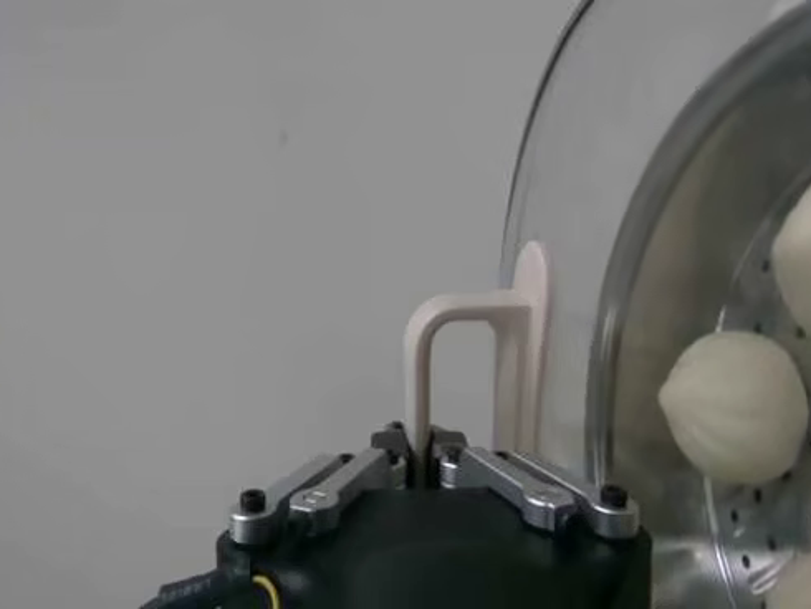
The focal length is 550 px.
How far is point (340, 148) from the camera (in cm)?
51.2
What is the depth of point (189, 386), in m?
0.54
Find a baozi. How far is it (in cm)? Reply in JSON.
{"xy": [734, 406], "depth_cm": 26.4}
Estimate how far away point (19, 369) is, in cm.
54.6
